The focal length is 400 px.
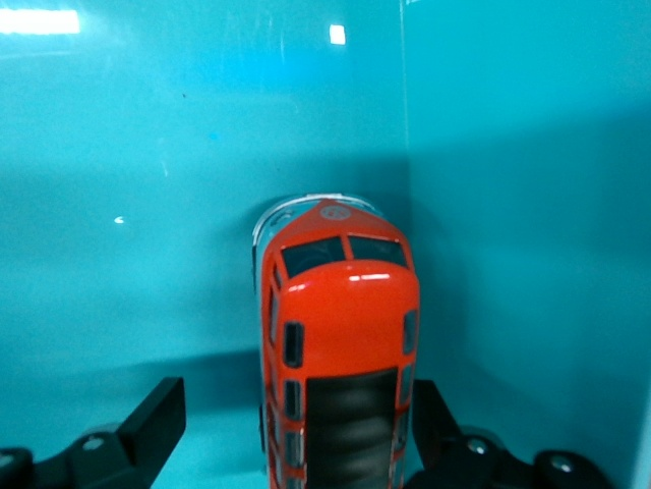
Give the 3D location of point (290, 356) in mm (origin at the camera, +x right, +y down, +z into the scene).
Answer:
(-10, 30, 108)

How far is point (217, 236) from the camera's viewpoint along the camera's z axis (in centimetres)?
14.9

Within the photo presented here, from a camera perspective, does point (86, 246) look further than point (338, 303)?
Yes

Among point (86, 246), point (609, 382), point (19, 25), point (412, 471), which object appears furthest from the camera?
point (412, 471)

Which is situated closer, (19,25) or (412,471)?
(19,25)

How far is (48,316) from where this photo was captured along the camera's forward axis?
0.145m

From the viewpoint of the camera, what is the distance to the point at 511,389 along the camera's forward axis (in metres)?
0.122

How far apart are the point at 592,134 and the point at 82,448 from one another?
14.7 centimetres

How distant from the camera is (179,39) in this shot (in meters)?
0.129

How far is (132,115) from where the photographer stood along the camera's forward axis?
0.132m

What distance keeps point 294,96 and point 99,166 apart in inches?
2.84

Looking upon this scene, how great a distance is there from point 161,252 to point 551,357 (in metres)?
0.132

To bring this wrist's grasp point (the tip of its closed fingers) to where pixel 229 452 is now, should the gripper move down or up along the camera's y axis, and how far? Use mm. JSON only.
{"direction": "down", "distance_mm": 35}

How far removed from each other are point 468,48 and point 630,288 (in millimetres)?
81

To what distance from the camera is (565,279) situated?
0.099 m

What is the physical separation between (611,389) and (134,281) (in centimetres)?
15.1

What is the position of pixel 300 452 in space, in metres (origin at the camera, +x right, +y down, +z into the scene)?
(-0.008, 0.063, 0.118)

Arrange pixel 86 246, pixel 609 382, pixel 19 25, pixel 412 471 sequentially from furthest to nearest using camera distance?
1. pixel 412 471
2. pixel 86 246
3. pixel 19 25
4. pixel 609 382

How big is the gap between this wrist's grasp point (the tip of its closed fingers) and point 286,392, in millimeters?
55

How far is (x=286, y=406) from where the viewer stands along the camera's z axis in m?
0.114

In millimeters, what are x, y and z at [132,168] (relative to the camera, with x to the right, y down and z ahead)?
(-68, -27, 137)

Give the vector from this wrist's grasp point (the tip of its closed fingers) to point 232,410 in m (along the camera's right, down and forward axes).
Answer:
(-0.031, 0.013, 0.010)

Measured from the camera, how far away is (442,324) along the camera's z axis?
150 millimetres

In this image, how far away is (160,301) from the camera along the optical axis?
0.497 ft

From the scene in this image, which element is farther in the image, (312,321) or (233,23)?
(233,23)

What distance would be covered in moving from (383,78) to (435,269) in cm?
7.4

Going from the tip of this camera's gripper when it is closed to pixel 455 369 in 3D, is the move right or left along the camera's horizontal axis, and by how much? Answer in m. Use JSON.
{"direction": "right", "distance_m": 0.058}
